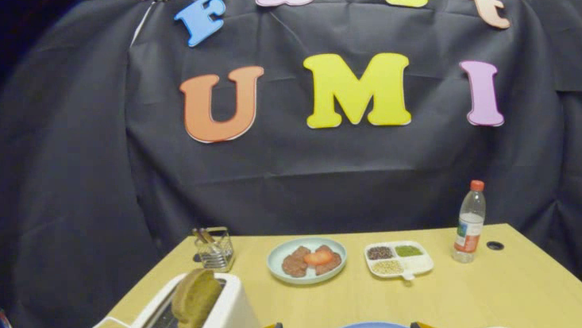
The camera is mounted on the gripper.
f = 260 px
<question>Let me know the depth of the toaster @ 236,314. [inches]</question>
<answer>10.1 inches</answer>
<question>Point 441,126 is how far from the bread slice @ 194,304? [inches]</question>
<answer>35.7 inches</answer>
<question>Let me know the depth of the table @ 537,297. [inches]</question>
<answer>10.4 inches</answer>
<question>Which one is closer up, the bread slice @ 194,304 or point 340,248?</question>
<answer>the bread slice @ 194,304</answer>
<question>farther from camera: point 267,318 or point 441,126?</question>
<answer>point 441,126</answer>
